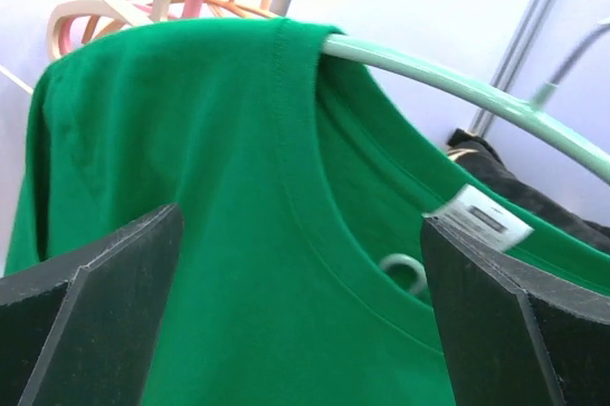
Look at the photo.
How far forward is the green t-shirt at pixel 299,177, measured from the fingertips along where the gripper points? 28 millimetres
